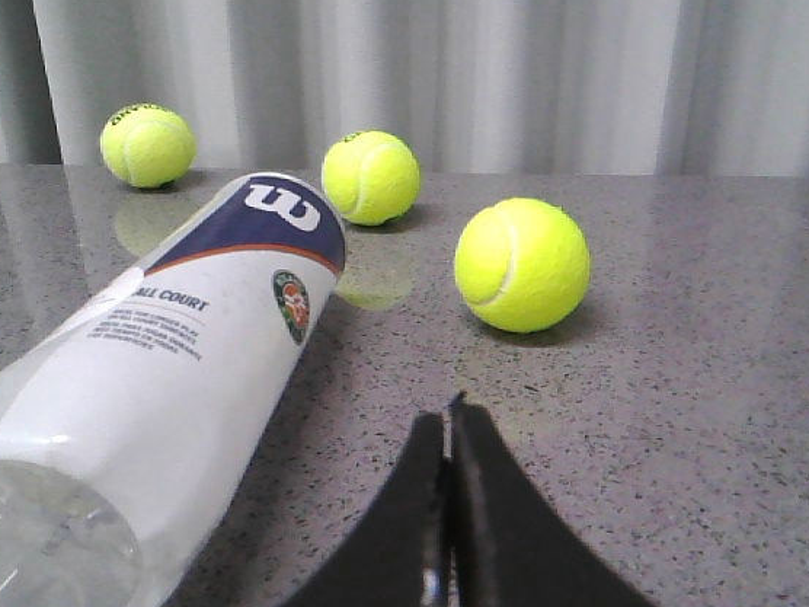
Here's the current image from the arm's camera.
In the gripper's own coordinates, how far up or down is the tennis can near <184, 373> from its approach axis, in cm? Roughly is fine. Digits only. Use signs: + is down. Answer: 3
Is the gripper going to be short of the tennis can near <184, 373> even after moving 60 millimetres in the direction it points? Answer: Yes.
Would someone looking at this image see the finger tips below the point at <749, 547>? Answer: No.
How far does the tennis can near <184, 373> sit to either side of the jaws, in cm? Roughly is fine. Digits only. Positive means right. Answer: -8
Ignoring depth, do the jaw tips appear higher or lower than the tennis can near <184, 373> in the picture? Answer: Lower.
